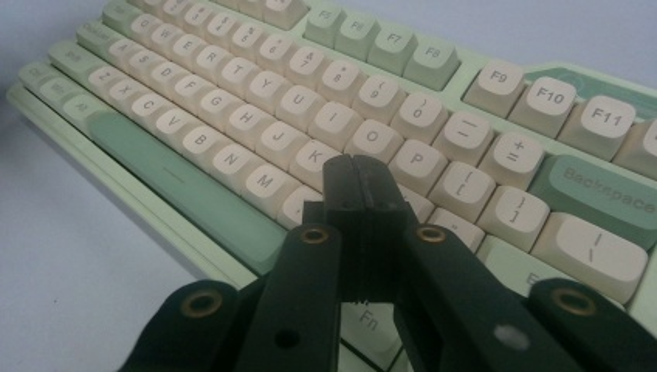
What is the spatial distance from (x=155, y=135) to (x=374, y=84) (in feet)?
0.33

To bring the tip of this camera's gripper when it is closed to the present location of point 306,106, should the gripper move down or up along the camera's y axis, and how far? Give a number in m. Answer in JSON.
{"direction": "up", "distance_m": 0.040}

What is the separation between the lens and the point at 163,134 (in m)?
0.15

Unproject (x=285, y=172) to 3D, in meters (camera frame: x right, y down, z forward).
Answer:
(-0.016, -0.005, 0.132)

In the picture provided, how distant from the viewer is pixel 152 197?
0.452 feet

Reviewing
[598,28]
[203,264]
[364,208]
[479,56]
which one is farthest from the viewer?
[598,28]

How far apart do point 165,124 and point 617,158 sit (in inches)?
6.91

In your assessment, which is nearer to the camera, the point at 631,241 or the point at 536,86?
the point at 631,241

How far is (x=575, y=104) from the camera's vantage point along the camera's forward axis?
0.410ft

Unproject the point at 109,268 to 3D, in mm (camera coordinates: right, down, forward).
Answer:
(-97, 37, 149)

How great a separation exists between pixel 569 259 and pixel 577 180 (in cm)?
2.6

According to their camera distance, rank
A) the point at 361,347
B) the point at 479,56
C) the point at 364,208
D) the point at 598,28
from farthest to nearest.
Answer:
the point at 598,28 → the point at 479,56 → the point at 361,347 → the point at 364,208

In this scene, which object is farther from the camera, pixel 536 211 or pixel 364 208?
pixel 536 211

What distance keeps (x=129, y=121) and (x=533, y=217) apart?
0.17 metres

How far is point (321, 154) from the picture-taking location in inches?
5.14

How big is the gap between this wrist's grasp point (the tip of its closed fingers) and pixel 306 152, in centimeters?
3.2

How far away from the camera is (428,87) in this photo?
0.469 feet

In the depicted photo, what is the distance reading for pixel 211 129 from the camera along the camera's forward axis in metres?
0.14

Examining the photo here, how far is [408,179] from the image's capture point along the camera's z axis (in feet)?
0.40

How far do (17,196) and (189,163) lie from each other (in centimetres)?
11.0

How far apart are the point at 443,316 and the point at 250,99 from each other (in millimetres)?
127

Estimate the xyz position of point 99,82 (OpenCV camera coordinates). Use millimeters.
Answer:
(-114, -51, 167)

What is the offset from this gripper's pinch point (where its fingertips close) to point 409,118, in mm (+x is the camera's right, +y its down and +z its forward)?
(23, -32, 17)

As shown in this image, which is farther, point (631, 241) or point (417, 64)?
point (417, 64)

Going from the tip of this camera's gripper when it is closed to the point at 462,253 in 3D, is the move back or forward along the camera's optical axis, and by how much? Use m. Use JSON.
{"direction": "back", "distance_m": 0.045}

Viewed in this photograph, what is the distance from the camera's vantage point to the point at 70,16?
254 millimetres

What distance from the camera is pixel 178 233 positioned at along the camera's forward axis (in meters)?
0.13
